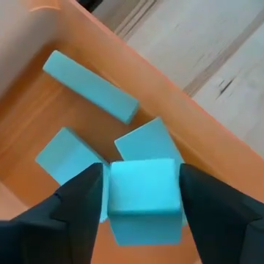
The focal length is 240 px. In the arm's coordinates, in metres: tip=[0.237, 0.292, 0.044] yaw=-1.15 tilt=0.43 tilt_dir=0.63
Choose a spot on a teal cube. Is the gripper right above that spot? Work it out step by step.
Teal cube: pixel (143, 194)
Where the gripper would land: (145, 175)
Gap right in the image: about -0.001 m
Gap up in the image: about -0.006 m
Image right, in the arm's axes = (cos(yaw), sin(yaw)) = (cos(-1.15), sin(-1.15)) = (0.408, -0.913)
Image up, in the arm's axes = (-sin(yaw), cos(yaw)) = (0.913, 0.408)
Move = gap right * image right + gap up * image up = -0.001 * (0.408, -0.913) + (-0.006) * (0.913, 0.408) = (-0.006, -0.002) m
Target = tip + move = (0.237, 0.292) + (-0.006, -0.002) = (0.231, 0.290) m
Distance to move = sqrt((-0.006)^2 + (-0.002)^2) = 0.006 m
Lined up (within 0.02 m)? 0.006 < 0.02, so yes
